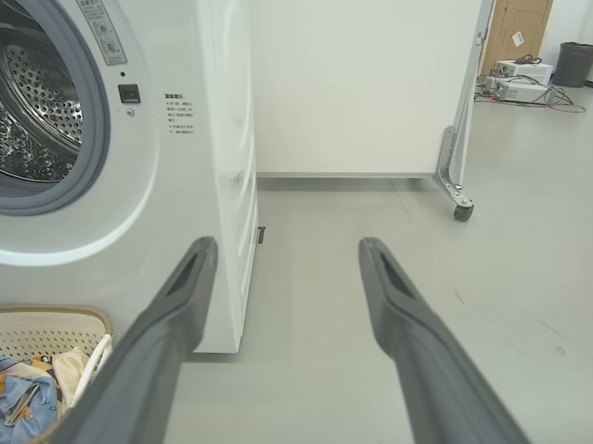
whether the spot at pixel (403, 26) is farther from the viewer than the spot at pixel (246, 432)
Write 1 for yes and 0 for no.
1
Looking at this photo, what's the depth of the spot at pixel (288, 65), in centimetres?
Looks like 98.5cm.
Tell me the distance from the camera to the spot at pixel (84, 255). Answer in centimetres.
It's roughly 48.6cm from the lens.
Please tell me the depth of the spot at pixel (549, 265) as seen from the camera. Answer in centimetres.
I'd estimate 89.0cm.
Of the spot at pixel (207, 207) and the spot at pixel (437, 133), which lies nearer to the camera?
The spot at pixel (207, 207) is closer to the camera.
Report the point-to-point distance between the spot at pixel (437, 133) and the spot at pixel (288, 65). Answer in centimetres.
I get 47.7cm.
